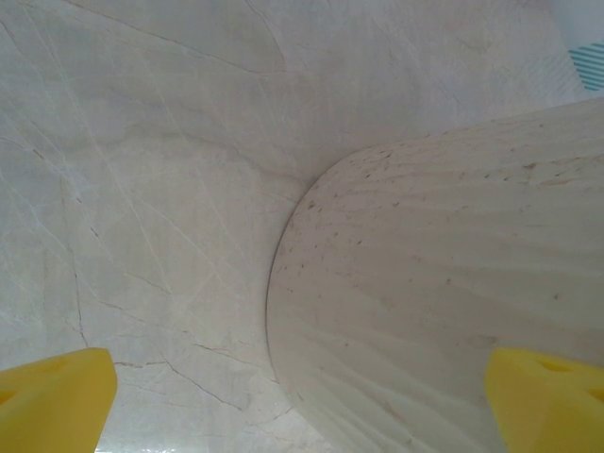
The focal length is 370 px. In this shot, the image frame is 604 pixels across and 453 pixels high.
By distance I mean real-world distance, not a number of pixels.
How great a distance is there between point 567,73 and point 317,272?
48.1cm

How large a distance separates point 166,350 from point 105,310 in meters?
0.038

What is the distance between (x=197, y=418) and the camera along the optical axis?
8.05 inches

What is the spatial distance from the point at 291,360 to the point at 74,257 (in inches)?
4.78

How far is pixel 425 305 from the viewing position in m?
0.134

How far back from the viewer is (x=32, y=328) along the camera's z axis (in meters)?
0.157

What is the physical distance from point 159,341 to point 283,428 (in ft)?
0.355

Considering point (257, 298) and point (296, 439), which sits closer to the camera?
point (257, 298)

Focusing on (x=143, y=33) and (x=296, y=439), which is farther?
(x=296, y=439)

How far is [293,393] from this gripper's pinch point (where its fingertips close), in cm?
13.6

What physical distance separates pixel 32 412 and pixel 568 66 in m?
0.603

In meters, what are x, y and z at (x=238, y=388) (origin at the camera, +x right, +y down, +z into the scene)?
(-0.035, 0.095, 0.218)

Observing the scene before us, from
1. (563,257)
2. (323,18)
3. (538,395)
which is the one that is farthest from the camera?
(323,18)

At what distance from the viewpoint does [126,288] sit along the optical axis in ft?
0.586

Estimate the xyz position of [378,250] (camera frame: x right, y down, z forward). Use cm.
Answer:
(3.6, 1.0, 16.1)

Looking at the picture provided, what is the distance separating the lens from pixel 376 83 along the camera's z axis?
10.46 inches

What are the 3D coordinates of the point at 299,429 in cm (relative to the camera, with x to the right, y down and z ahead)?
(0.2, 13.6, 24.8)

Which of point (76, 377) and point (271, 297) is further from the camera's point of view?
point (271, 297)

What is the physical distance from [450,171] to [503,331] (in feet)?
0.218

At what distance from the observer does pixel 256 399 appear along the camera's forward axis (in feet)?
0.742

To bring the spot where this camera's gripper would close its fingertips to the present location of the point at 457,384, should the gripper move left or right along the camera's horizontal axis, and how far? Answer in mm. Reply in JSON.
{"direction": "right", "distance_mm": 51}

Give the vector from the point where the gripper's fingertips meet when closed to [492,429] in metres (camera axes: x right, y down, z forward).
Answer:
(0.055, 0.023, 0.012)

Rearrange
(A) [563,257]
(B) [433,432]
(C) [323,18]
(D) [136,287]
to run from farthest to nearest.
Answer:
(C) [323,18], (D) [136,287], (B) [433,432], (A) [563,257]

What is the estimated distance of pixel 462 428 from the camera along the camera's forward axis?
116 mm

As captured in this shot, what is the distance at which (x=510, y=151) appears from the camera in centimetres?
13.0

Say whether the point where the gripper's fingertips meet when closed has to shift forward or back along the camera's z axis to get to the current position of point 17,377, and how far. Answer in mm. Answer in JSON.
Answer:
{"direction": "back", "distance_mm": 21}

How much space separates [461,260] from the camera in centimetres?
12.7
